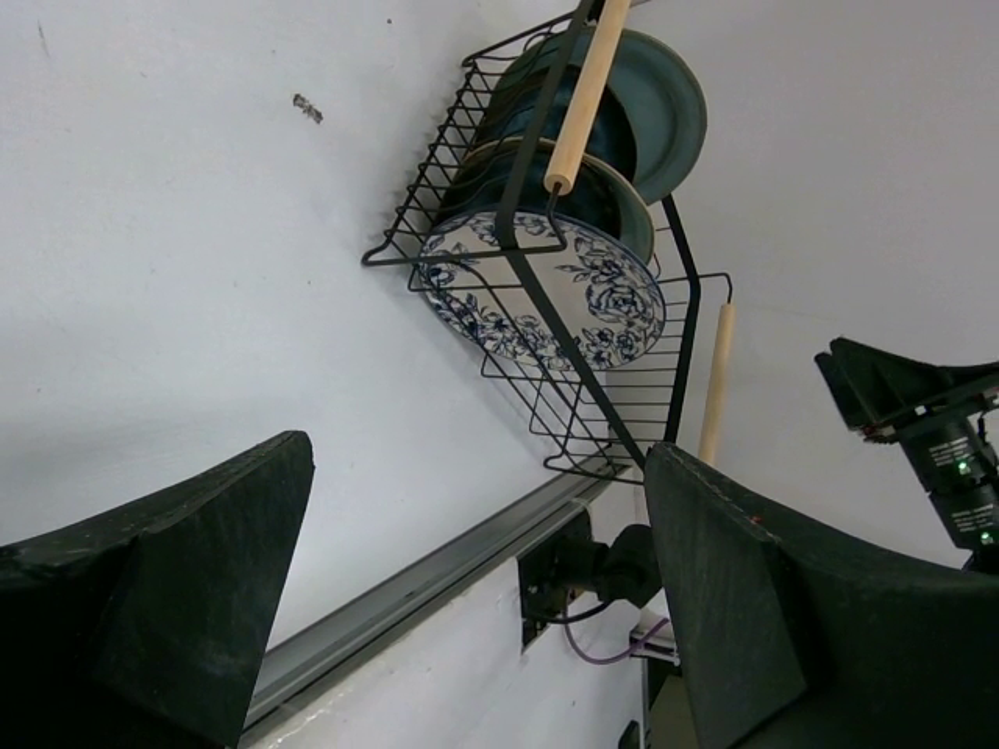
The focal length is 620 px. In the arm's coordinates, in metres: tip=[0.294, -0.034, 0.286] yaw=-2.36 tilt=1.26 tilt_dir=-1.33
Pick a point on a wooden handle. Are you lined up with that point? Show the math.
Wooden handle: at (564, 167)
Spot straight below the gripper: (9, 434)
Error right in the image ≈ 0.212 m
Error up in the image ≈ 0.167 m
Image right, in the arm's axes = (cos(yaw), sin(yaw)) = (cos(-2.36), sin(-2.36)) = (-0.710, -0.704)
Image up, in the arm's axes = (-sin(yaw), cos(yaw)) = (0.704, -0.710)
Move = error right · image right + error up · image up = 0.212 · (-0.710, -0.704) + 0.167 · (0.704, -0.710) = (-0.033, -0.268) m
Target = tip + move = (0.294, -0.034) + (-0.033, -0.268) = (0.261, -0.302) m
Length of the move = √((-0.033)² + (-0.268)²) = 0.270 m
Lined up (within 0.02 m)? 0.270 ≥ 0.02, so no
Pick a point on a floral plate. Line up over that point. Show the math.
Floral plate: at (604, 295)
Spot straight below the gripper: (9, 434)
Error right in the image ≈ 0.333 m
Error up in the image ≈ 0.111 m
Image right, in the arm's axes = (cos(yaw), sin(yaw)) = (cos(-2.36), sin(-2.36)) = (-0.710, -0.704)
Image up, in the arm's axes = (-sin(yaw), cos(yaw)) = (0.704, -0.710)
Move = error right · image right + error up · image up = 0.333 · (-0.710, -0.704) + 0.111 · (0.704, -0.710) = (-0.158, -0.313) m
Target = tip + move = (0.294, -0.034) + (-0.158, -0.313) = (0.136, -0.347) m
Length of the move = √((-0.158)² + (-0.313)²) = 0.351 m
Lined up to begin with (within 0.02 m)? 0.351 ≥ 0.02, so no
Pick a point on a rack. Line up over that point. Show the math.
Rack: at (609, 414)
Spot straight below the gripper: (9, 434)
Error right in the image ≈ 0.415 m
Error up in the image ≈ 0.018 m
Image right, in the arm's axes = (cos(yaw), sin(yaw)) = (cos(-2.36), sin(-2.36)) = (-0.710, -0.704)
Image up, in the arm's axes = (-sin(yaw), cos(yaw)) = (0.704, -0.710)
Move = error right · image right + error up · image up = 0.415 · (-0.710, -0.704) + 0.018 · (0.704, -0.710) = (-0.282, -0.305) m
Target = tip + move = (0.294, -0.034) + (-0.282, -0.305) = (0.012, -0.339) m
Length of the move = √((-0.282)² + (-0.305)²) = 0.415 m
Lined up to begin with (within 0.02 m)? 0.415 ≥ 0.02, so no
